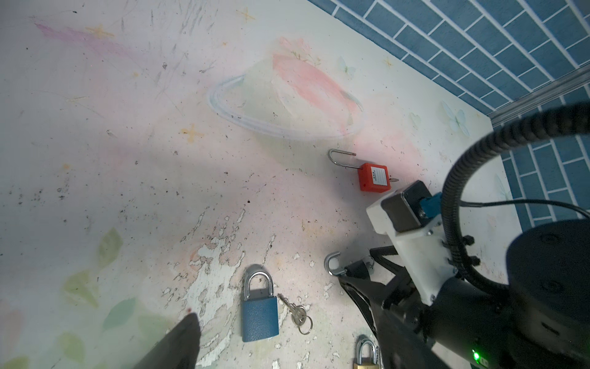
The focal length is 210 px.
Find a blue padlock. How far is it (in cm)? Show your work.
Pixel: (259, 319)
Edges: (240, 303), (277, 301)
Span in pixels = sqrt((277 - 240)^2 + (303 - 301)^2) = 37 px
Real span: about 3.8 cm
Distance from the camera = focal length * real span / span in pixels = 210 * 3.8 / 37 = 21.6 cm
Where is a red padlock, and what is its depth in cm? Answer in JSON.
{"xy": [374, 177], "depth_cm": 32.4}
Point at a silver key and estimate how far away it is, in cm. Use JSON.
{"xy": [295, 311], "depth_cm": 23.8}
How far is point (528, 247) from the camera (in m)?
0.111
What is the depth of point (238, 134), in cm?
26.6
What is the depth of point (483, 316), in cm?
15.2
